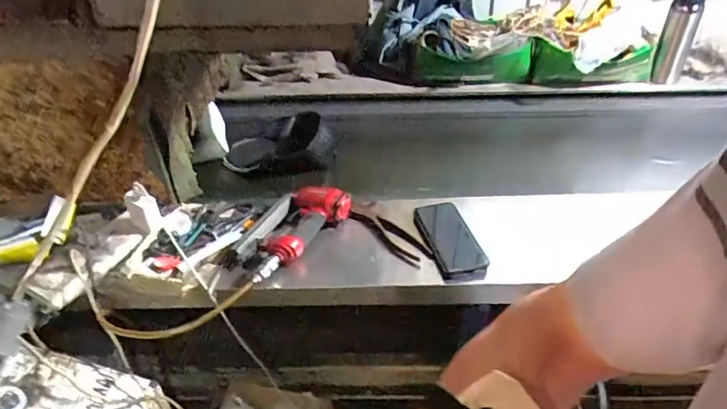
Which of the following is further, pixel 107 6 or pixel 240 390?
pixel 240 390

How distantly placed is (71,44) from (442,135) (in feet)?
2.593

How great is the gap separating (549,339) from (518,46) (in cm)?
95.0

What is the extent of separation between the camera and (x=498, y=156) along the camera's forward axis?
1215 mm

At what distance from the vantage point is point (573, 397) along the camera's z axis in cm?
37.9

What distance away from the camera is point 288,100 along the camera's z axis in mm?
1256

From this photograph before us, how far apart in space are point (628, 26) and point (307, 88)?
2.543 feet

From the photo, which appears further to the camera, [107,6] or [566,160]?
[566,160]

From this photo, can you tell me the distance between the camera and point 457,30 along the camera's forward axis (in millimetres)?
1215

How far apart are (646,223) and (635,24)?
108.8cm

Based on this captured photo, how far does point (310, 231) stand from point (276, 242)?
0.100 meters

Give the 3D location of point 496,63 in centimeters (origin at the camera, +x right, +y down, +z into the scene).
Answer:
(31.2, -33.3, 121.5)

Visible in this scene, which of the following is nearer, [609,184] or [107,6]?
[107,6]

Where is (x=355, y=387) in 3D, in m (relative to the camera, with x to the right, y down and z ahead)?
(-0.023, 0.495, 1.394)

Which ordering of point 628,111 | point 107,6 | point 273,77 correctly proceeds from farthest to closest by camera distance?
point 273,77
point 628,111
point 107,6

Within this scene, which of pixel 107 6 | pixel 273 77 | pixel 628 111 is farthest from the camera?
pixel 273 77

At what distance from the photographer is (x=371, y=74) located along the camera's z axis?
1305mm

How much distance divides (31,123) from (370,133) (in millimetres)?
687

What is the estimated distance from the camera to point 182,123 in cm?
97.1

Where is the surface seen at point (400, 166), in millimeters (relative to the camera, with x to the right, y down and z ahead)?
(88, -91, 1235)

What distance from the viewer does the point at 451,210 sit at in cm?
94.4

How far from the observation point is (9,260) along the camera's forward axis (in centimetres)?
88.0

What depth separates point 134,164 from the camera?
916 millimetres
